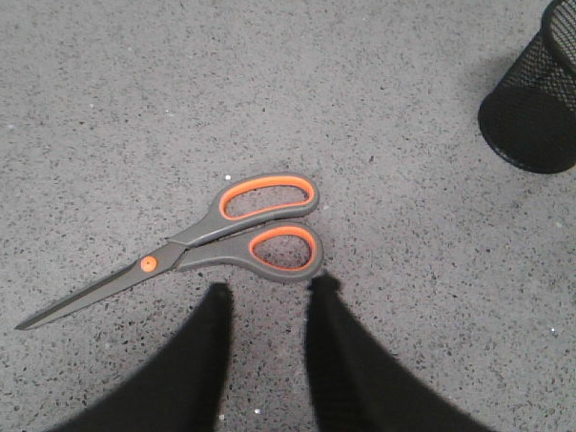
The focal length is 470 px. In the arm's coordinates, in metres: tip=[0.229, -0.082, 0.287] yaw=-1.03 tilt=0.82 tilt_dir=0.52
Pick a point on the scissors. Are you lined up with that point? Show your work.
Scissors: at (204, 245)
Spot straight below the gripper: (250, 376)
Offset right in the image ≈ -0.033 m
Offset up in the image ≈ 0.078 m
Image right, in the arm's axes = (cos(yaw), sin(yaw)) = (cos(-1.03), sin(-1.03)) = (0.515, -0.857)
Image up, in the arm's axes = (-sin(yaw), cos(yaw)) = (0.857, 0.515)
Move = offset right × image right + offset up × image up = -0.033 × (0.515, -0.857) + 0.078 × (0.857, 0.515) = (0.050, 0.068) m
New position = tip + move = (0.229, -0.082) + (0.050, 0.068) = (0.279, -0.014) m
Distance to move = √(0.050² + 0.068²) = 0.084 m
Lined up (within 0.02 m)? 0.084 ≥ 0.02, so no
